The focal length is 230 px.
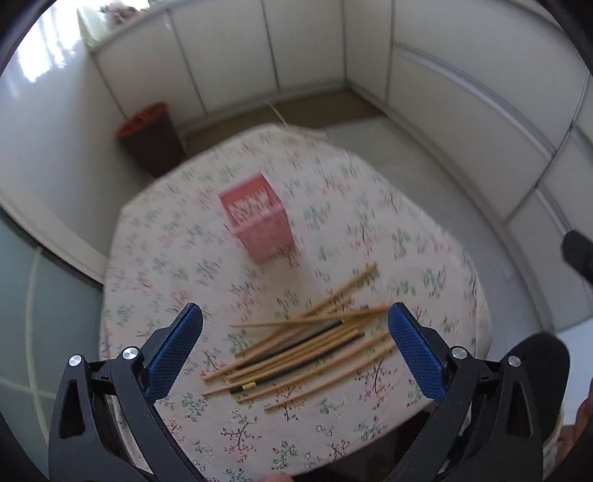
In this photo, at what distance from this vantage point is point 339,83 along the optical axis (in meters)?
1.083

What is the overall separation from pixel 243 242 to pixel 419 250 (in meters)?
0.263

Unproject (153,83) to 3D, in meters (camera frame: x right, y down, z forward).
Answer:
(-0.672, -0.746, 0.713)

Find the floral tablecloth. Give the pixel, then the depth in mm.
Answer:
(208, 282), 335 mm

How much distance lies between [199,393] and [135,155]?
0.977 metres

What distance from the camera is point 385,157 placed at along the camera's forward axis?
80.1 centimetres

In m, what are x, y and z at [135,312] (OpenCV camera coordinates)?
(-0.285, 0.123, 0.317)

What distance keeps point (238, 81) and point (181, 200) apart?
0.862 m

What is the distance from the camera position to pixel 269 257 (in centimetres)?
34.4

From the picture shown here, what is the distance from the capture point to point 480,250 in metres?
0.568

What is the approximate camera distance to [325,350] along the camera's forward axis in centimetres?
26.8

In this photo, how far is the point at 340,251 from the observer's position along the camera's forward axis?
0.338 meters

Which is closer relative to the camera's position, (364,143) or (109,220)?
(109,220)

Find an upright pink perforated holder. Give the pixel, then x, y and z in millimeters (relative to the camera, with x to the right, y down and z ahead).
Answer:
(259, 219), at (-42, -26, 258)

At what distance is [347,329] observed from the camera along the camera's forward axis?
0.907 ft

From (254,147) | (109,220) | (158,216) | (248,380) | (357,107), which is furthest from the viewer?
(357,107)

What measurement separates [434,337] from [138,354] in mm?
117

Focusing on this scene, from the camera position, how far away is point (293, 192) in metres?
0.406

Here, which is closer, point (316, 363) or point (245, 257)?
point (316, 363)
